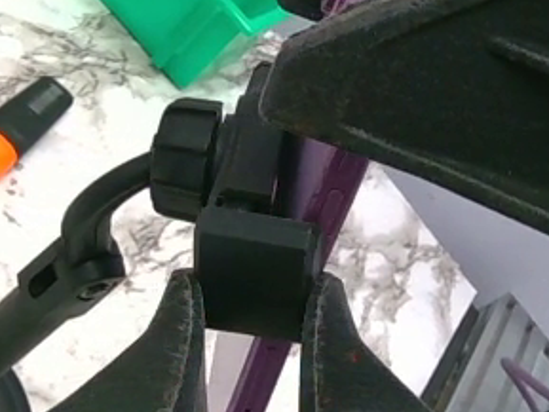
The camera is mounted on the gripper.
Prompt: what's the real distance the black phone stand at (x=94, y=255) to the spot at pixel (x=88, y=105)
Give it in metres.
Response: 0.30

Prompt: Please tell me the depth of the spot at pixel (x=352, y=386) as seen from the camera. Give it in metres.
Response: 0.09

Prompt: what depth is the black phone stand at (x=94, y=255) at
Give it in metres.
Response: 0.19

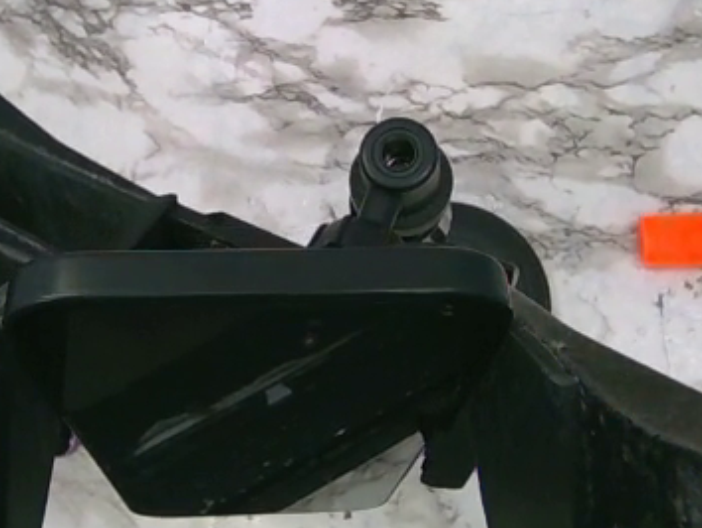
Prompt: what's the real distance the phone at (x=260, y=380) to the spot at pixel (x=695, y=471)
Give it in metres.
Response: 0.07

Prompt: Please tell me the depth of the phone at (x=260, y=380) as seen from the camera. Give it in metres.
Response: 0.12

Prompt: what depth is the spot at pixel (x=695, y=471) at
Give it in metres.
Response: 0.06

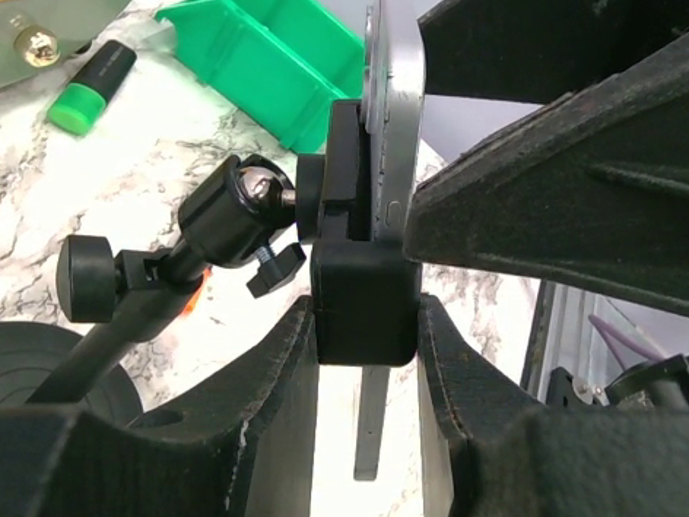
Prompt: what's the real distance the spot at pixel (x=378, y=132) to the phone stand at (x=238, y=212)
Give it in metres.
Response: 0.05

Prompt: Please tell me the depth of the spot at pixel (x=240, y=12) as seen from the camera. Give it in metres.
Response: 0.45

Prompt: what depth is the phone stand at (x=238, y=212) at
Give it in metres.
Response: 0.16

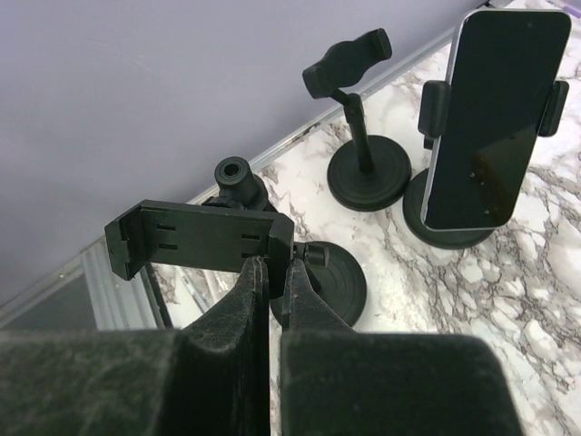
Prompt: what's the real distance the spot at pixel (x=278, y=109) to the dark phone at (x=490, y=118)
Give it in metres.
Response: 0.37

Prompt: Please tell me the depth of the dark phone at (x=490, y=118) as seen from the camera. Give it in metres.
Response: 0.23

Prompt: what depth is the spot at pixel (x=109, y=220) at
Give it in metres.
Response: 0.56

